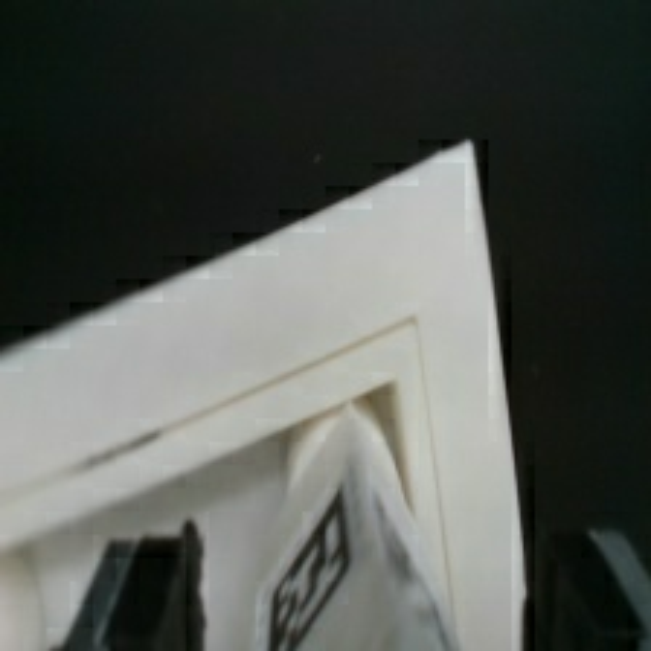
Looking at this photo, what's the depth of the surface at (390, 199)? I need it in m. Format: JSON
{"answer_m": 0.121}

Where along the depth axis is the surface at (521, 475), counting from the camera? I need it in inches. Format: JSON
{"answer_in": 6.2}

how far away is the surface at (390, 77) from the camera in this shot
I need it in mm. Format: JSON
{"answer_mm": 146}

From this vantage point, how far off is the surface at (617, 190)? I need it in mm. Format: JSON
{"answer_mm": 152}

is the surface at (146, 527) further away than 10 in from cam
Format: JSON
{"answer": false}

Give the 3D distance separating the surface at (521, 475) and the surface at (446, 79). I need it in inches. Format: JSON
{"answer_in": 3.1}

